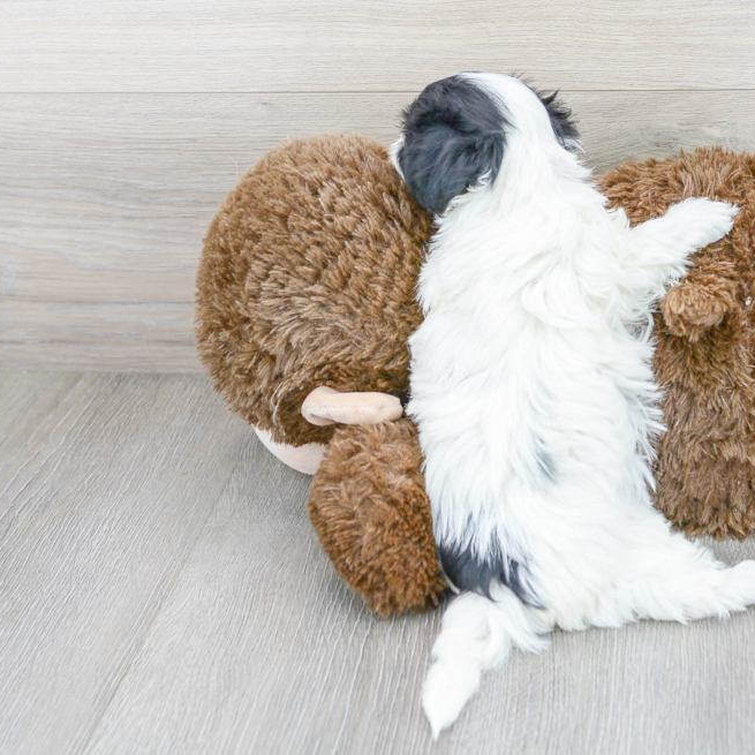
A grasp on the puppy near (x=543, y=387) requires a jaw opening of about 114 mm.
